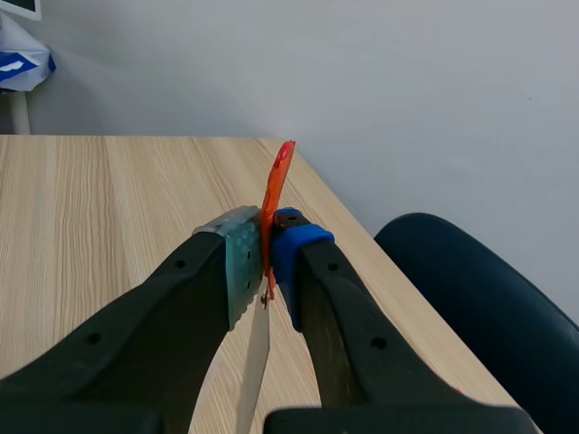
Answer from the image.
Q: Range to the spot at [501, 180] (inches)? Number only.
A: 32.9
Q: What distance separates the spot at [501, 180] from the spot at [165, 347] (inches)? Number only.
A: 36.1
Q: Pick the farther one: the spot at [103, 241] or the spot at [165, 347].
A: spot at [103, 241]
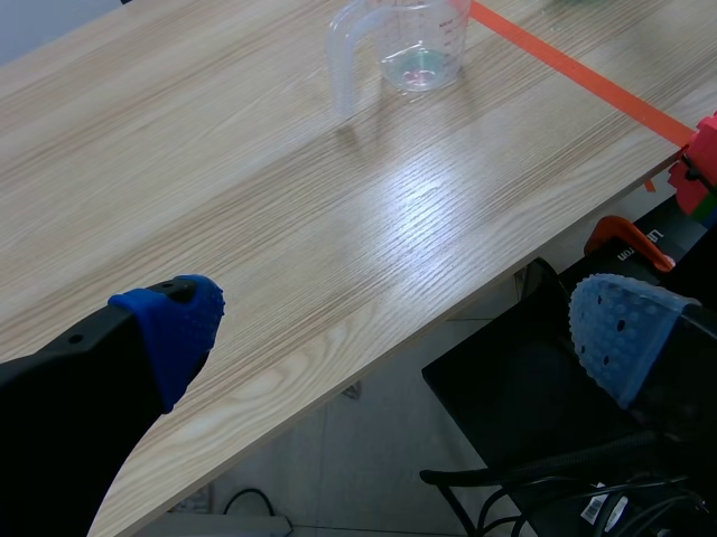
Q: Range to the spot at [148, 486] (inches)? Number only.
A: 10.6
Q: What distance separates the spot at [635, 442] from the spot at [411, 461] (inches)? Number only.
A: 22.8
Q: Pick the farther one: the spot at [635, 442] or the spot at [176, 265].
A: spot at [635, 442]
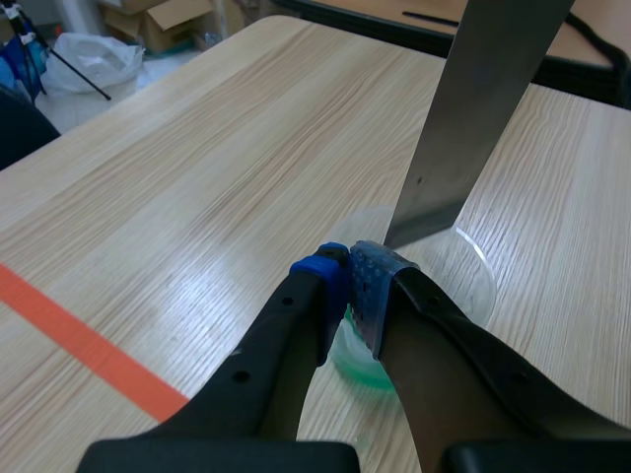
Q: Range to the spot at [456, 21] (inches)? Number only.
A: 22.6
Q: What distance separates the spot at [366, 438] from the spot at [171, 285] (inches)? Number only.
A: 6.9
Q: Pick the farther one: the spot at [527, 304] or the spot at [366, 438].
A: spot at [527, 304]
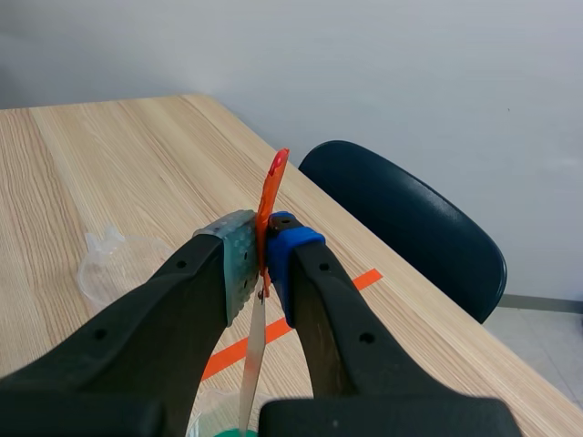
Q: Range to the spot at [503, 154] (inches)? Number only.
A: 40.4
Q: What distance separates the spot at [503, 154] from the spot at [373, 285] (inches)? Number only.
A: 29.8
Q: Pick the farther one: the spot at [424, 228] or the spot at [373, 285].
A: spot at [424, 228]
